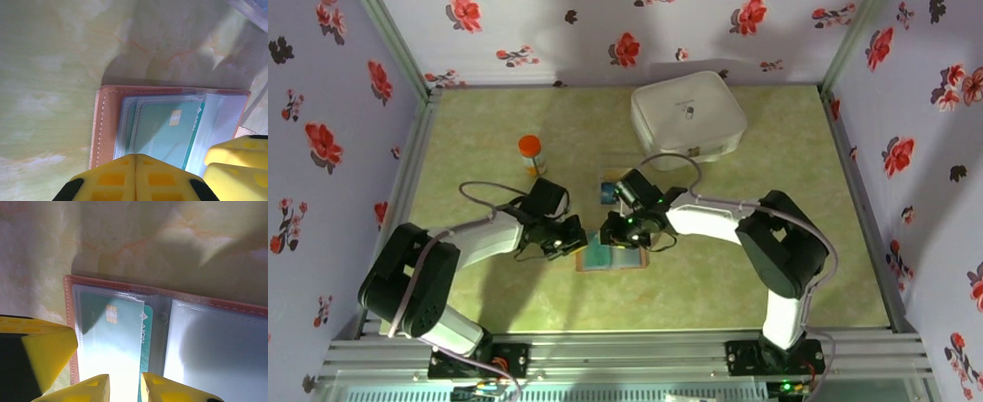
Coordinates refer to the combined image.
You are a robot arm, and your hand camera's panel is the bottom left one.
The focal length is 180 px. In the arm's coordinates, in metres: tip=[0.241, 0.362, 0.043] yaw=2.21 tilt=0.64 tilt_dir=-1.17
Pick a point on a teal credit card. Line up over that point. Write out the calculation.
Teal credit card: pixel (111, 334)
Where the gripper would land: (144, 363)
Error right in the image ≈ -0.024 m
Error up in the image ≈ 0.014 m
Image right, in the arm's axes = (cos(yaw), sin(yaw)) = (cos(2.21), sin(2.21)) = (-0.597, 0.803)
Image up, in the arm's axes = (-sin(yaw), cos(yaw)) = (-0.803, -0.597)
Move = error right · image right + error up · image up = -0.024 · (-0.597, 0.803) + 0.014 · (-0.803, -0.597) = (0.003, -0.028) m
New position = tip + move = (0.241, 0.362) + (0.003, -0.028) = (0.244, 0.334) m
Distance to move = √(0.003² + (-0.028)²) = 0.028 m
Lined up before moving (within 0.02 m)? 0.028 ≥ 0.02, so no
